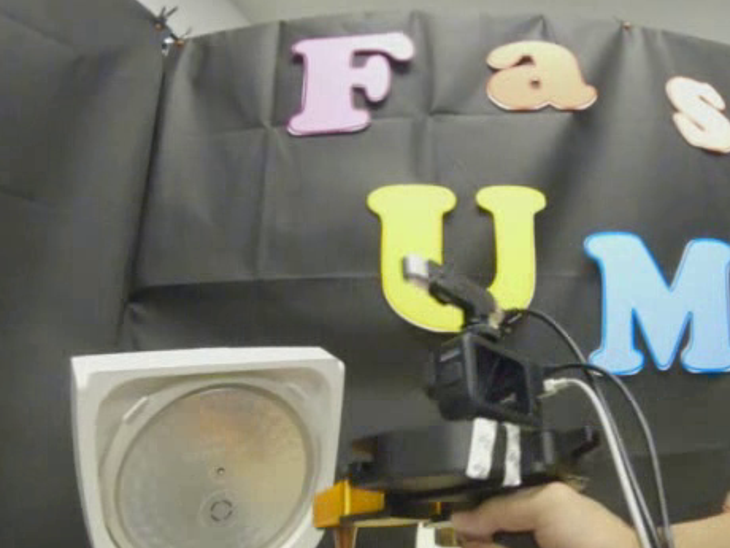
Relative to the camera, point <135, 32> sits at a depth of 107.2 cm.
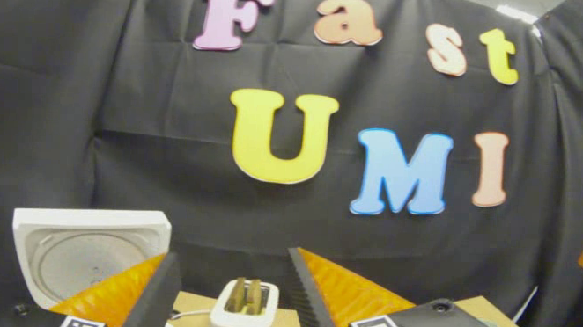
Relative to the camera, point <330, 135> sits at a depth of 89.8 cm.
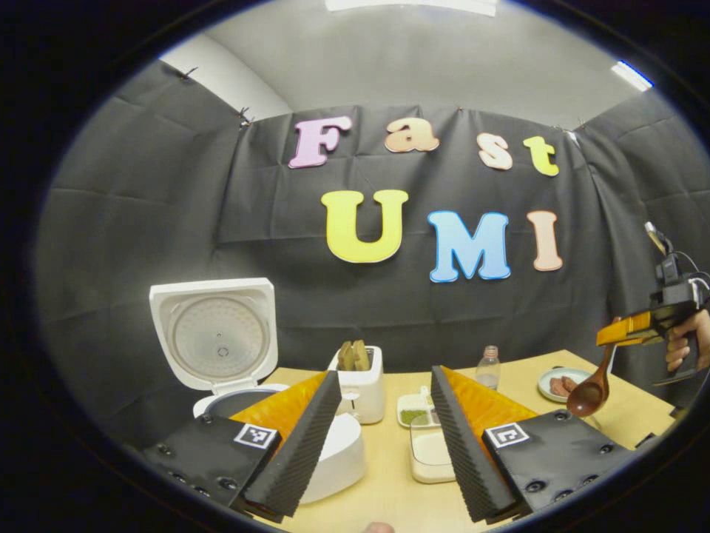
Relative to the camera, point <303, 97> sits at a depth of 201.2 cm.
